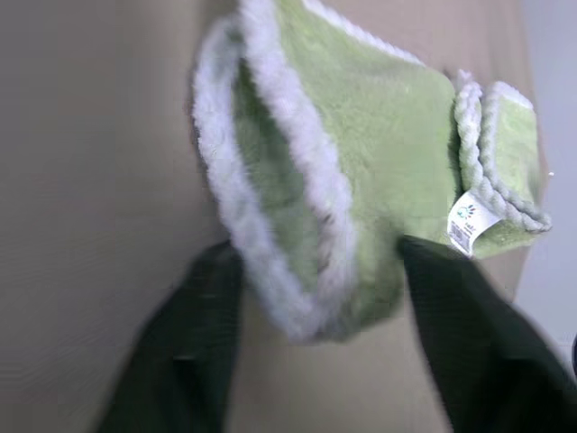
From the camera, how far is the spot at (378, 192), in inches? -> 4.3 in.
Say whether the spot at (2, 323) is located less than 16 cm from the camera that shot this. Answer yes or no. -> Yes.
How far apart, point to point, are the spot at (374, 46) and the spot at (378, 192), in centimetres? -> 7.3 cm.
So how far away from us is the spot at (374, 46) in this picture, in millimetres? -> 146 mm.
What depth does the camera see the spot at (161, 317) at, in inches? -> 2.6 in.
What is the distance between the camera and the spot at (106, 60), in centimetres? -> 8.6 cm.
